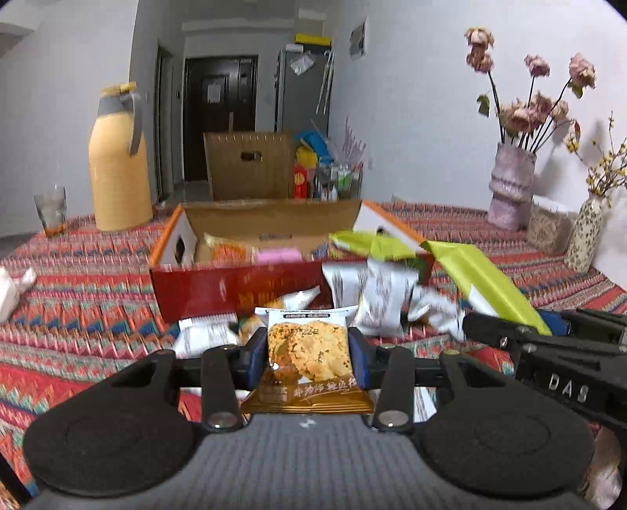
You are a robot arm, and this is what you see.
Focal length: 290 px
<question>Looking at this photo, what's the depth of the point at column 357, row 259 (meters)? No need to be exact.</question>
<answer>0.30 m</answer>
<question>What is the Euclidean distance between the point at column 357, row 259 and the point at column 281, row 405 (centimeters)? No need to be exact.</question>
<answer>21 cm</answer>
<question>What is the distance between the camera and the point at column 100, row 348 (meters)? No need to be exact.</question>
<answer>0.23 m</answer>
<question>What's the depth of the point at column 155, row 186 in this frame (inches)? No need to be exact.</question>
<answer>121 in</answer>
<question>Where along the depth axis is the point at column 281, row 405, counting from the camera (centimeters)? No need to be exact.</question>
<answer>11 cm</answer>
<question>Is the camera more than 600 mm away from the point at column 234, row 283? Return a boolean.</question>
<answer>false</answer>
